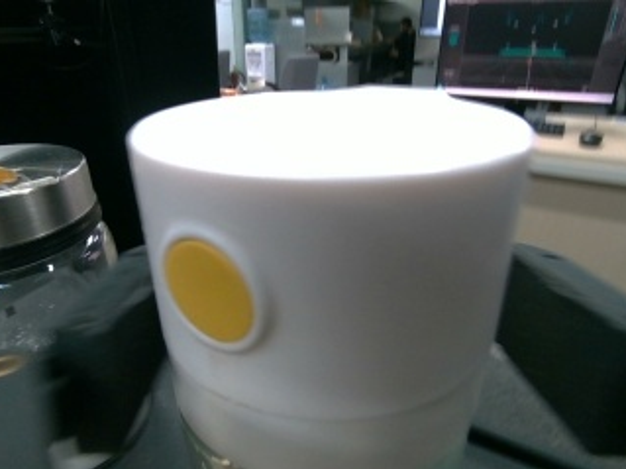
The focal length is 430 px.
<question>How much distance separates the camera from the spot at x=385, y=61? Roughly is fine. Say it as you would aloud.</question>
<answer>Five hundred seven centimetres</answer>
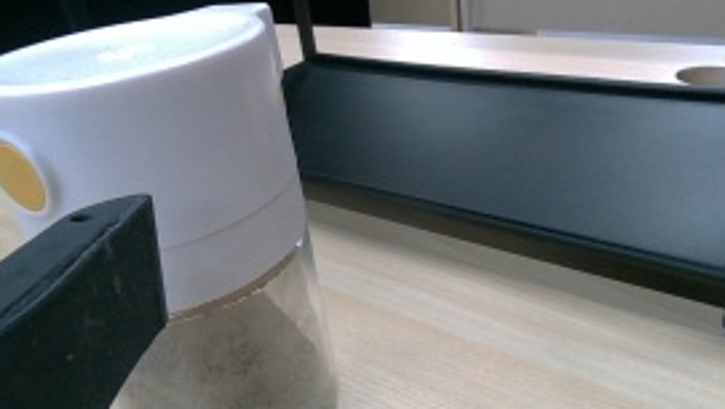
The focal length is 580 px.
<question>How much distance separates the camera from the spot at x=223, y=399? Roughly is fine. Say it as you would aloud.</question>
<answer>Twelve centimetres</answer>
